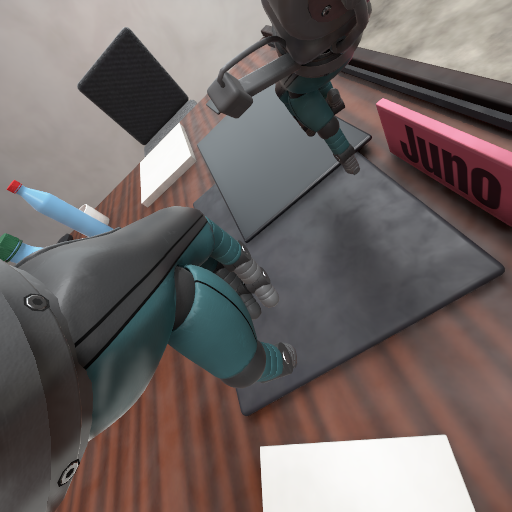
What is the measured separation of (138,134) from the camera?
1.901m

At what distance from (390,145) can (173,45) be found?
9.727ft

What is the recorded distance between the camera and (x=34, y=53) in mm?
2289

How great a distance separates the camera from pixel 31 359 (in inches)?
1.57

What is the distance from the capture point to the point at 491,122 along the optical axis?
33.6 centimetres

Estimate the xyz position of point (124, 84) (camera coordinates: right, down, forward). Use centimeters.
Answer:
(-82.3, -107.4, 169.1)

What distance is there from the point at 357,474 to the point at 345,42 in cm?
36.1

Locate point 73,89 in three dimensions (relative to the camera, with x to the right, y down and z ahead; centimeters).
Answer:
(-170.5, -155.6, 252.3)

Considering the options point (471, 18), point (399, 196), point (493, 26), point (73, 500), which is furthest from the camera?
point (471, 18)

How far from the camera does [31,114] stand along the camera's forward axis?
2.550 meters

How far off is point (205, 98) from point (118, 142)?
238.9cm

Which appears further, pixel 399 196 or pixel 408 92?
pixel 408 92

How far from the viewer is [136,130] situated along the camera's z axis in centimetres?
188.1

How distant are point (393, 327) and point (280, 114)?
51.8cm

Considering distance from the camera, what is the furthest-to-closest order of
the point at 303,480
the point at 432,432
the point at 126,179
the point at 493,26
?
1. the point at 493,26
2. the point at 126,179
3. the point at 303,480
4. the point at 432,432

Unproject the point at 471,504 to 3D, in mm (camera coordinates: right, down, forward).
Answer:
(171, 197, 214)

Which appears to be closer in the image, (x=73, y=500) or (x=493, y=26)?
(x=73, y=500)

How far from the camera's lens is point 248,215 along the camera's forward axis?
510 millimetres

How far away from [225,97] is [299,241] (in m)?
0.281

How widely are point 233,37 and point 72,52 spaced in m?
1.454

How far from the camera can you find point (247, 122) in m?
0.686

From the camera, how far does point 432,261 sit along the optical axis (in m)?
0.300
